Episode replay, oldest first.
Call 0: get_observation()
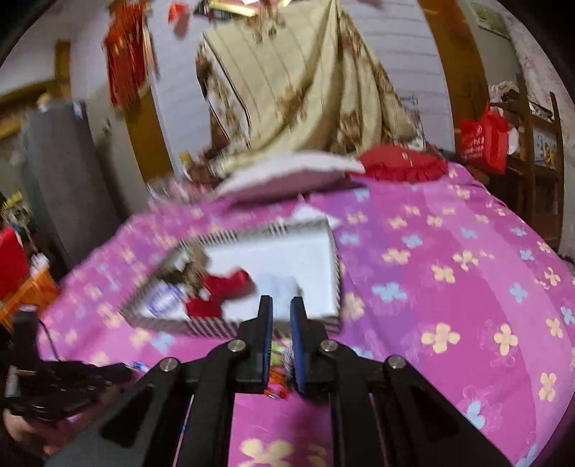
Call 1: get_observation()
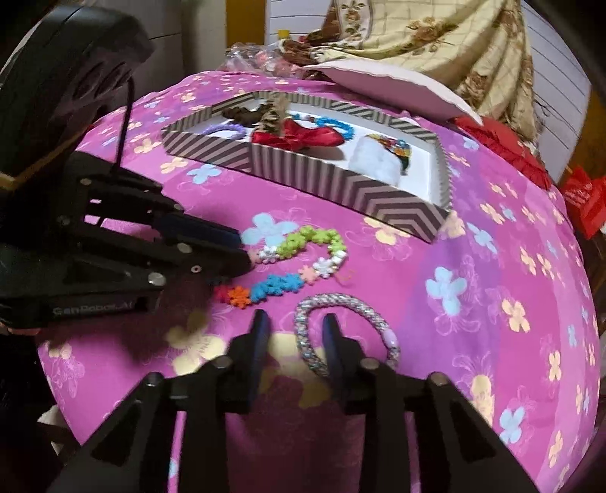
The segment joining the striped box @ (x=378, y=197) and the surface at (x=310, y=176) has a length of 5.9 cm.
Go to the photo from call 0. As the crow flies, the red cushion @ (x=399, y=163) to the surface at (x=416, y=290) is 47.4 cm.
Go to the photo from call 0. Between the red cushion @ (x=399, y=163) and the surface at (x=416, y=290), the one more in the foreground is the surface at (x=416, y=290).
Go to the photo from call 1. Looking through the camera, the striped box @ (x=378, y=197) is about 16.7 cm away.
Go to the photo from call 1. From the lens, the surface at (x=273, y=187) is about 20.6 cm away.
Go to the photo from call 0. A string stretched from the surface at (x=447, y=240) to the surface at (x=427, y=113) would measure 98.7 cm.
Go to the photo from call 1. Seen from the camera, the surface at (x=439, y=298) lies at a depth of 14.1 cm.
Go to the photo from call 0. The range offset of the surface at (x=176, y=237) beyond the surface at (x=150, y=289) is 23.8 cm.
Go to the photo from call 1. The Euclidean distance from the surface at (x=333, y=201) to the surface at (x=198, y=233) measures 11.6 cm.
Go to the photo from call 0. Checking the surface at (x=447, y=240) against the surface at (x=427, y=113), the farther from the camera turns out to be the surface at (x=427, y=113).
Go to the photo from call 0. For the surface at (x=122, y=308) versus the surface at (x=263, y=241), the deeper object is the surface at (x=263, y=241).
